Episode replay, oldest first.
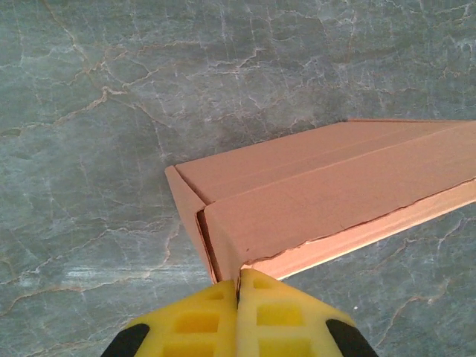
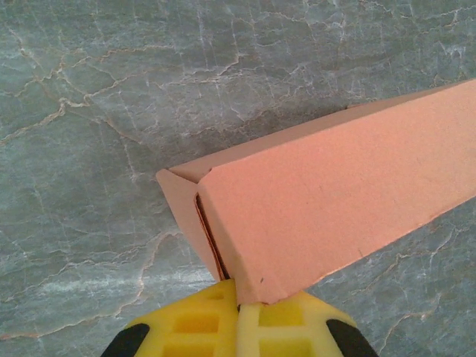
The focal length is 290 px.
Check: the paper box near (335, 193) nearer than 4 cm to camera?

no

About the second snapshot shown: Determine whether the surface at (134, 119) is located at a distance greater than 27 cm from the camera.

no

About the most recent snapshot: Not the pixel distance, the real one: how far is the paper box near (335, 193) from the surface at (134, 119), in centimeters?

12.5

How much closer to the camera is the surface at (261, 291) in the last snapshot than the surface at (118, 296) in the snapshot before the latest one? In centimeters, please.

13.1

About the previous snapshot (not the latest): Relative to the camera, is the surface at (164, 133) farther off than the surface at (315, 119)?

no

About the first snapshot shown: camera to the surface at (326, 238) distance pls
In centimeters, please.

9.6

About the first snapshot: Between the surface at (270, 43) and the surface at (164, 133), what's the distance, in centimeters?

10.1

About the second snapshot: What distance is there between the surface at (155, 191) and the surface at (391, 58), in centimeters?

21.1

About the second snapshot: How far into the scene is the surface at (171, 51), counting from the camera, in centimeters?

17.2

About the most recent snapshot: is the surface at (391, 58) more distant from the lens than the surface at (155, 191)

yes

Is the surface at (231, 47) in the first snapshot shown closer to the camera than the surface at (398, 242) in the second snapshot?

yes

